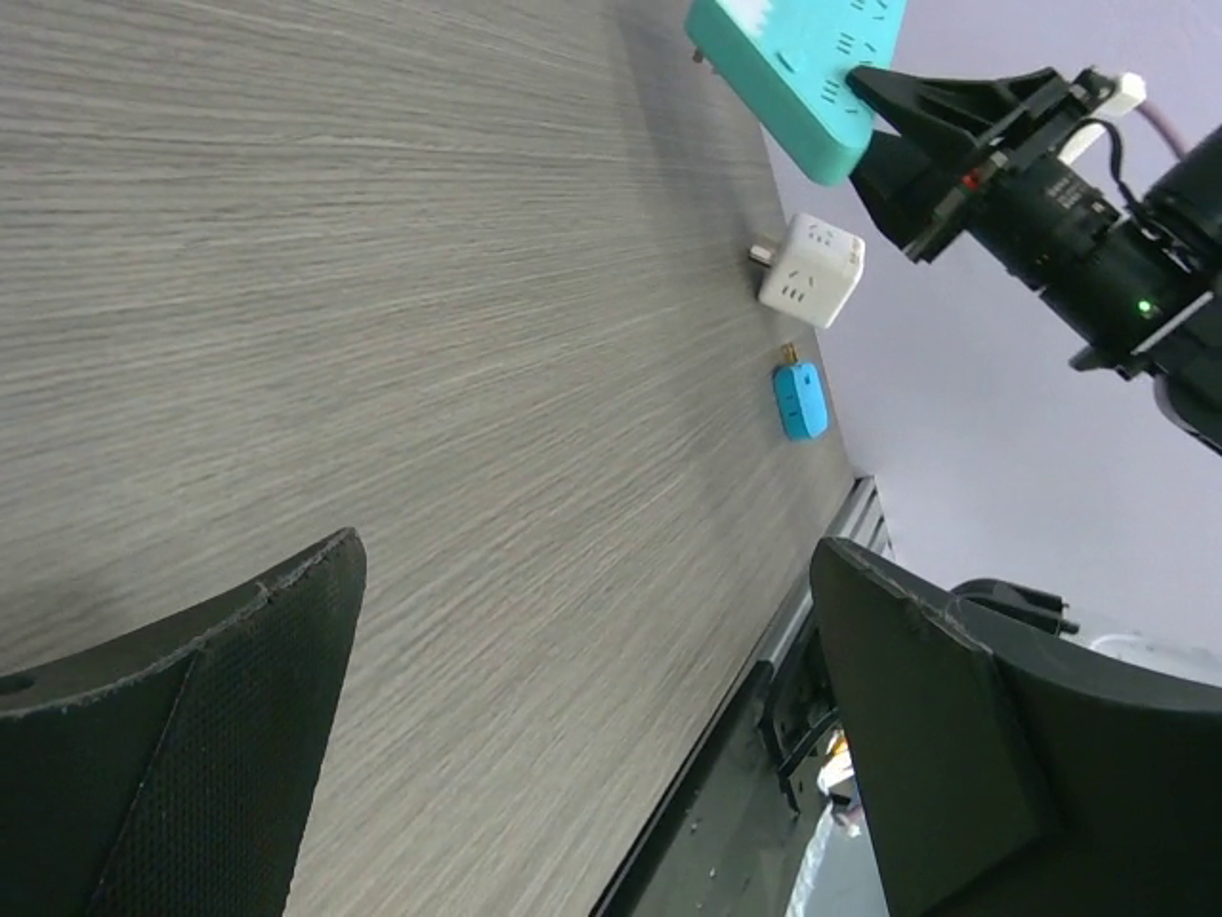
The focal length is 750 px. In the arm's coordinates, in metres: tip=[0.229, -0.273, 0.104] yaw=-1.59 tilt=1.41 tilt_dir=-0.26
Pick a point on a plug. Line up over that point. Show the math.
Plug: at (816, 266)
Where the gripper would land: (302, 610)
Offset right in the picture ≈ 0.319 m
Offset up in the picture ≈ 0.288 m
Picture right, in the arm's axes = (cos(yaw), sin(yaw)) = (cos(-1.59), sin(-1.59)) = (-0.019, -1.000)
Picture up, in the arm's axes = (-sin(yaw), cos(yaw)) = (1.000, -0.019)
Move = offset right * picture right + offset up * picture up = 0.319 * (-0.019, -1.000) + 0.288 * (1.000, -0.019) = (0.282, -0.324) m
New position = tip + move = (0.229, -0.273) + (0.282, -0.324) = (0.511, -0.597) m
Distance to move = sqrt(0.282^2 + (-0.324)^2) = 0.430 m
Lined up to begin with (within 0.02 m)? 0.430 >= 0.02, so no
